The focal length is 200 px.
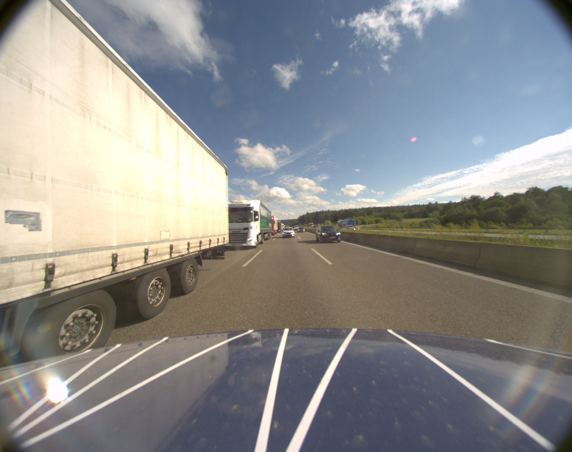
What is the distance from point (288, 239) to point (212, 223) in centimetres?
1971

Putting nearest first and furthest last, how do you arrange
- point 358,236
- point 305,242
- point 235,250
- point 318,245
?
point 235,250 < point 318,245 < point 358,236 < point 305,242

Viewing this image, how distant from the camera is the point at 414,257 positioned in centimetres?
999

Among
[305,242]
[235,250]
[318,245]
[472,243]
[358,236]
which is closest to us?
[472,243]

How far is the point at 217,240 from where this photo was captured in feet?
21.7

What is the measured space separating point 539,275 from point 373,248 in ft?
29.7

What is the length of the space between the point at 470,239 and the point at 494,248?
10.6 ft

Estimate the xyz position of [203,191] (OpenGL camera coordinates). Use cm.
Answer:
(-234, 101, -562)

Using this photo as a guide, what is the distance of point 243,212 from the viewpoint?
52.0 feet

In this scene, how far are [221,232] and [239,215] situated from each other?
391 inches

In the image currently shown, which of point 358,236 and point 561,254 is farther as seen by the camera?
point 358,236

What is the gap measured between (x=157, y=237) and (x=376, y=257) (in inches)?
380

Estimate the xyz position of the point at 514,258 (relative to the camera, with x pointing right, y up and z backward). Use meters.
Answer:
(6.65, -0.89, -5.88)

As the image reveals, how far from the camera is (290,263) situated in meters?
9.35

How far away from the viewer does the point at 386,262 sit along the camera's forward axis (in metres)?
9.00

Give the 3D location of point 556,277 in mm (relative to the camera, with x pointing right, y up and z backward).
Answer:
(6519, -1195, -4869)

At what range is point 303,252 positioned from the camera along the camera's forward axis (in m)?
13.1

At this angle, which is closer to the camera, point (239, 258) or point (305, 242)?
point (239, 258)

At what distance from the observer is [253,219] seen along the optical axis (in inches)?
576

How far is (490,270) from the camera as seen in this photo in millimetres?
6310

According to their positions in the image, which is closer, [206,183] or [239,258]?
[206,183]

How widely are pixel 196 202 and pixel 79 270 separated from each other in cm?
306

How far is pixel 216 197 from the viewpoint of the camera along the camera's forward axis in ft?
21.8
